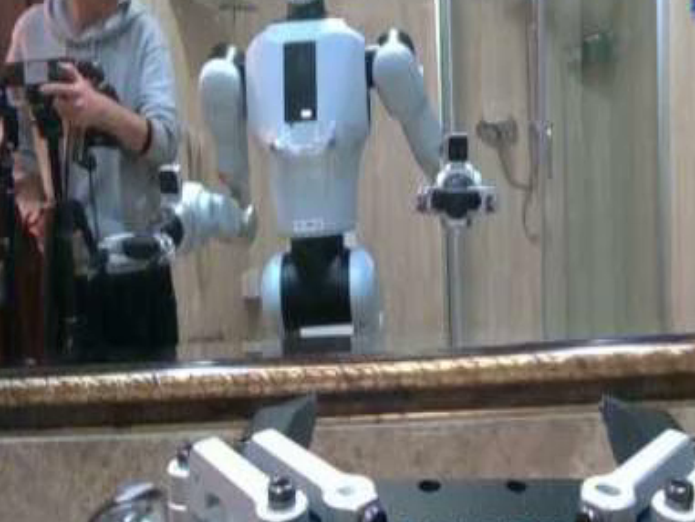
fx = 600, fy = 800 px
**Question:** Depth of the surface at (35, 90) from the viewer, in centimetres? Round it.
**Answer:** 132 cm

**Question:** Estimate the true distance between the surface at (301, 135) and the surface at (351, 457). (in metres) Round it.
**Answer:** 0.79 m

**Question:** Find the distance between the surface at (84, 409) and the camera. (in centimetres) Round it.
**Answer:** 55 cm

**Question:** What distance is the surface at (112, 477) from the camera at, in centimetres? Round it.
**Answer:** 54 cm

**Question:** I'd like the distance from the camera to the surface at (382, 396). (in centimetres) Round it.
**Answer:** 48 cm

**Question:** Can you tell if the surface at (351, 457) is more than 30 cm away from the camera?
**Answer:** yes

